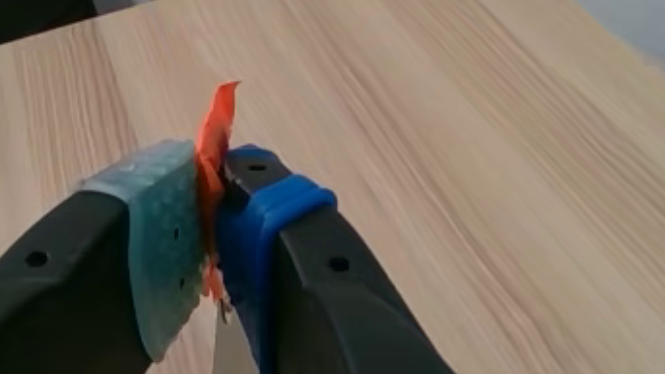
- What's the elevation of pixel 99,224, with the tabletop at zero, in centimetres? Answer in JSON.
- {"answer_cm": 32.1}
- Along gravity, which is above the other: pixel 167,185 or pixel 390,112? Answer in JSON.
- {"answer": "pixel 167,185"}
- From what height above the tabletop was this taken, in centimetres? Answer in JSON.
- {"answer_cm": 39.2}
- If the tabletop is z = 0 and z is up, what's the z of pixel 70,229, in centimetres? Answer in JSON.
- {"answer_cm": 32.2}
